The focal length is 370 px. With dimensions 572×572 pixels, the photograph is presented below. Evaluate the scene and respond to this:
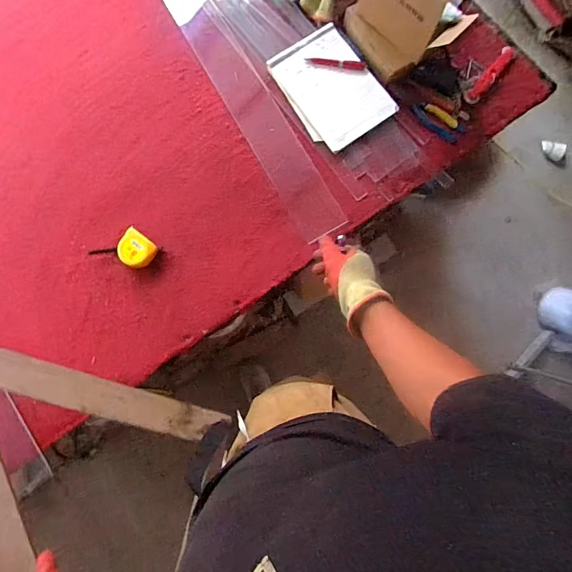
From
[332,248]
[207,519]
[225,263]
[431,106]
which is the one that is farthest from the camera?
[431,106]

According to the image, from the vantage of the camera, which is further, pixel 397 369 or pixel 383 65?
pixel 383 65

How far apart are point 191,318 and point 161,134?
16.46 inches

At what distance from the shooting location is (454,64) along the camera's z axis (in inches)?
36.09

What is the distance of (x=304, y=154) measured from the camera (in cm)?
81.1

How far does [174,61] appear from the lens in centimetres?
84.2

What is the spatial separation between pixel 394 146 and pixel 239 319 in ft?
2.692

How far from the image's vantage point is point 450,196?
1.594 meters

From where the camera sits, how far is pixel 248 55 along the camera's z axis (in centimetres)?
85.4

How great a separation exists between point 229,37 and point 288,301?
95.0 cm

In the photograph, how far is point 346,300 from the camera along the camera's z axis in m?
0.616

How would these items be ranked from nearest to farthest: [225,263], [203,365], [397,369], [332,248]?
[397,369], [332,248], [225,263], [203,365]

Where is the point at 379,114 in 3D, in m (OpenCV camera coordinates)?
(0.198, -0.370, 0.825)

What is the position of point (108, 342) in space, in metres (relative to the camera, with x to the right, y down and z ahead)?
(-0.349, 0.111, 0.702)

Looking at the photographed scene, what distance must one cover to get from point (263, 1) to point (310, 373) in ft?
4.053

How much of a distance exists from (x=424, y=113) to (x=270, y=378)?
108.5cm

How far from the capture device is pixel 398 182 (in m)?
0.831

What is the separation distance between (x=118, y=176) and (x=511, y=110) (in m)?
0.889

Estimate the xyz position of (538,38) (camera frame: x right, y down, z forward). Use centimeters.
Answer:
(138.0, -135.8, 217.4)

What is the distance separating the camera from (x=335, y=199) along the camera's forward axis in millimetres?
794

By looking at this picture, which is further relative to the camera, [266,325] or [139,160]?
[266,325]

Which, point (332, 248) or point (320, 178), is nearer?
point (332, 248)

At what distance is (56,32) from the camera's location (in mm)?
856
